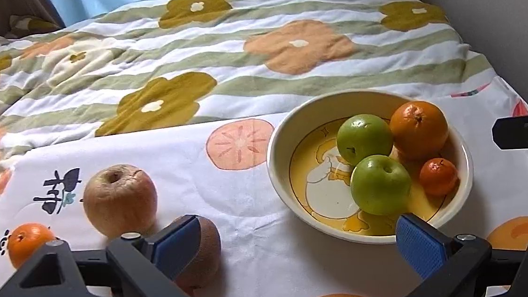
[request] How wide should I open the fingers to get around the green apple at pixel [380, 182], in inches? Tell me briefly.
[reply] Roughly 2.0 inches.
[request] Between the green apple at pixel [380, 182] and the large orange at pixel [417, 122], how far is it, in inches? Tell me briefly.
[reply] Roughly 3.3 inches.
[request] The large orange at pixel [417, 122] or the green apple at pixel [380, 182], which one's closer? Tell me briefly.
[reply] Pretty sure it's the green apple.
